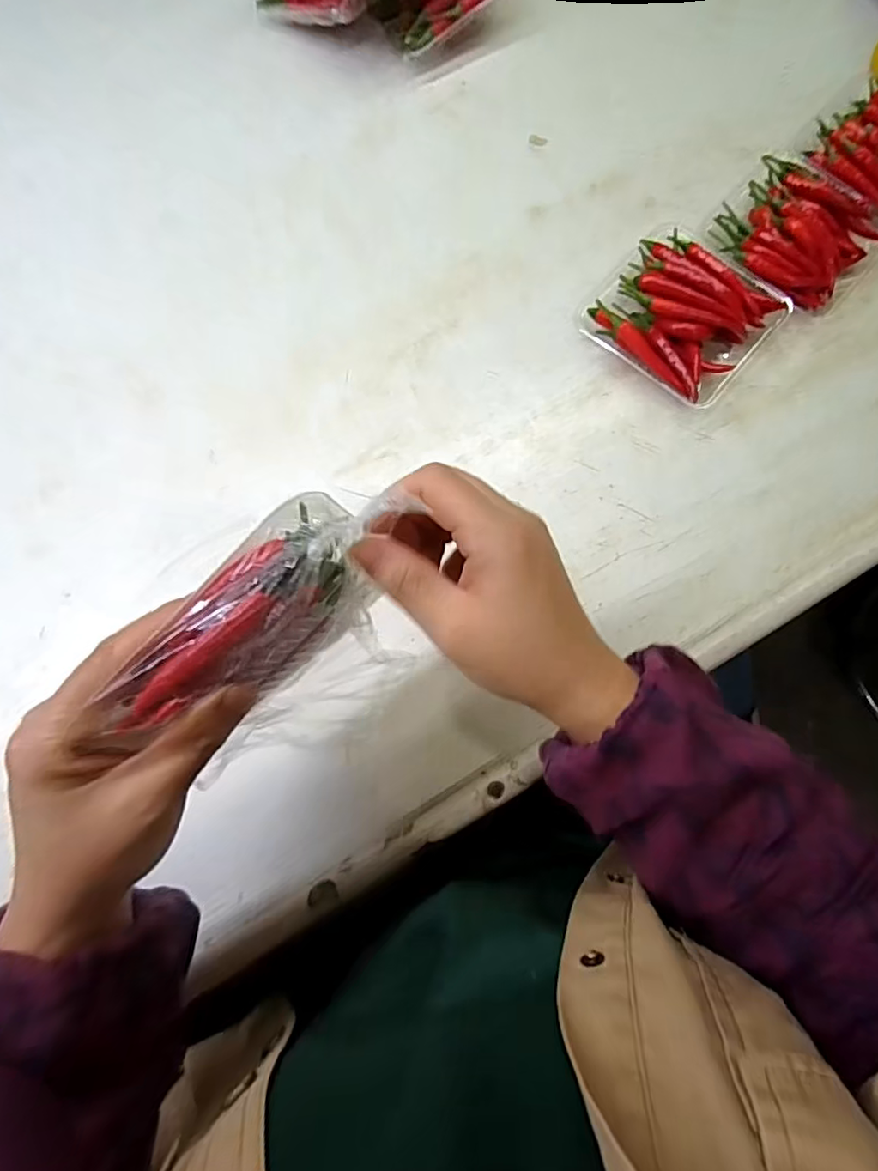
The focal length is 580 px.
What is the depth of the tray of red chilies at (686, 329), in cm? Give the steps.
Edge pixels: (619, 272), (747, 360)
Physical size ≈ 11.8 cm
Apparent size = √((747 - 619)² + (360 - 272)²) = 155 px
Distance = focal length × physical size / apparent size = 580 × 11.8 / 155 = 44.2 cm
